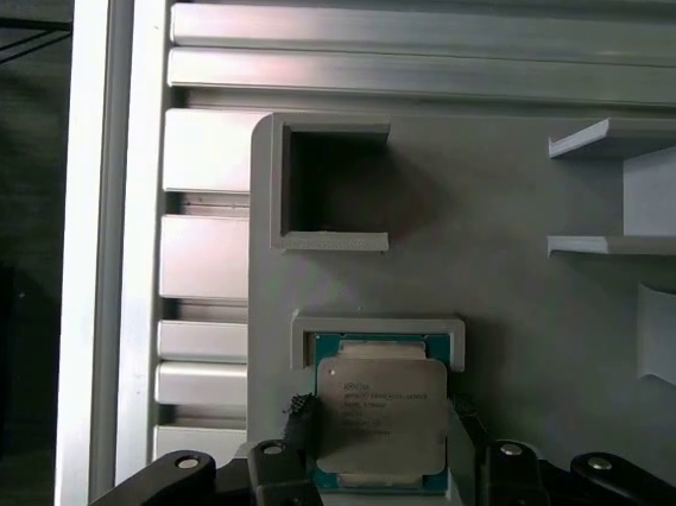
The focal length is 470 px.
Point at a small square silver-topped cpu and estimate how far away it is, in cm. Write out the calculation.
Location: (385, 405)
Endpoints: (380, 475), (383, 359)
Span in the image = √((383 - 380)² + (475 - 359)²) = 116 px
True span ≈ 3.8 cm
Distance = focal length × true span / span in the image = 470 × 3.8 / 116 = 15.4 cm
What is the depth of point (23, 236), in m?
1.00
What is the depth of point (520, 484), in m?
0.09
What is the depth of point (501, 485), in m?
0.10
